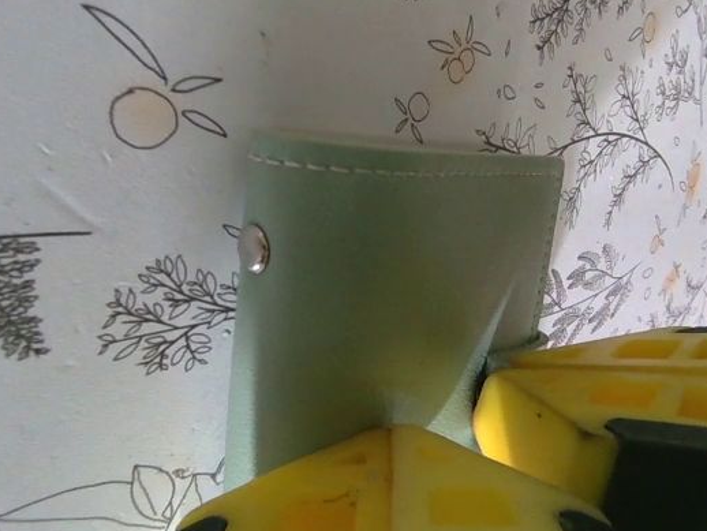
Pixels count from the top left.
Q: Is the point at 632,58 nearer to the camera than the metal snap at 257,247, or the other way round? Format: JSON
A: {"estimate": "metal snap at 257,247"}
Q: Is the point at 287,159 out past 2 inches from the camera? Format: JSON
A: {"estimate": true}
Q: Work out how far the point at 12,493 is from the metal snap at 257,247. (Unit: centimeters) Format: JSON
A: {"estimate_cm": 4.4}
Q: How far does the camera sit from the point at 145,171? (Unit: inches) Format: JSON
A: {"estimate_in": 2.8}
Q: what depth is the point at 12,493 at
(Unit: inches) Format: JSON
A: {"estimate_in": 2.8}
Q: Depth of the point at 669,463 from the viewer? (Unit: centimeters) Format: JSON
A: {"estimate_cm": 6.2}
